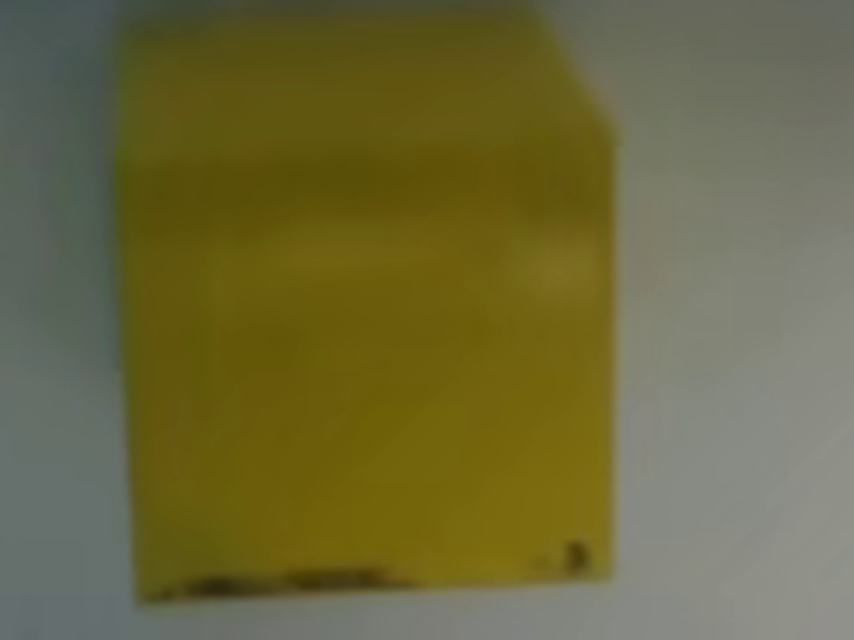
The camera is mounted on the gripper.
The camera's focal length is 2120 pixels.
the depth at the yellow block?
~16.9 centimeters.
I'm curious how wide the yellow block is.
~3.9 centimeters.
